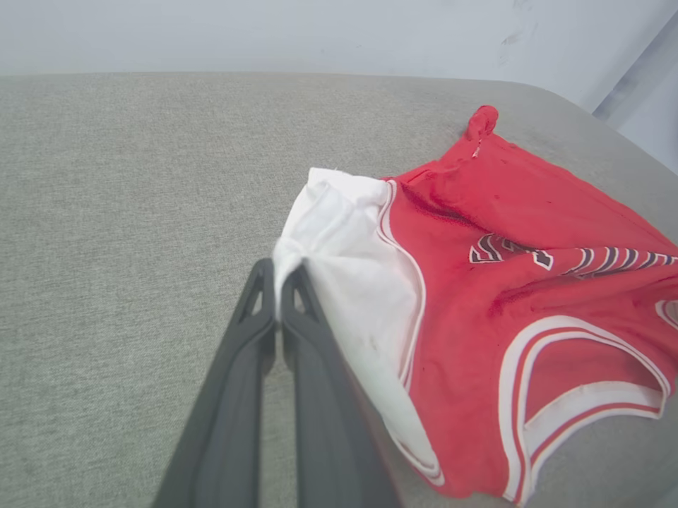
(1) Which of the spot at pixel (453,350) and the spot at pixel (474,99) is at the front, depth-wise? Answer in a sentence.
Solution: Between the spot at pixel (453,350) and the spot at pixel (474,99), the one that comes first in depth is the spot at pixel (453,350).
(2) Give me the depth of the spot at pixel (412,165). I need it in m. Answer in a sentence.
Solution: Along the camera's viewing axis, the spot at pixel (412,165) is 0.323 meters out.
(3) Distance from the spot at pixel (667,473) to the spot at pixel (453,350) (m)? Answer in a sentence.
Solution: The actual distance between the spot at pixel (453,350) and the spot at pixel (667,473) is close to 0.169 meters.
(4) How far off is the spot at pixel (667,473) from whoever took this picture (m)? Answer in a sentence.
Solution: In camera coordinates, the spot at pixel (667,473) has a depth of 0.236 meters.
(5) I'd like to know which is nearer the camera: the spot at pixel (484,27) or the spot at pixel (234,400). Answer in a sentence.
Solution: Of the two, the spot at pixel (484,27) and the spot at pixel (234,400), the one nearest the camera is the spot at pixel (234,400).
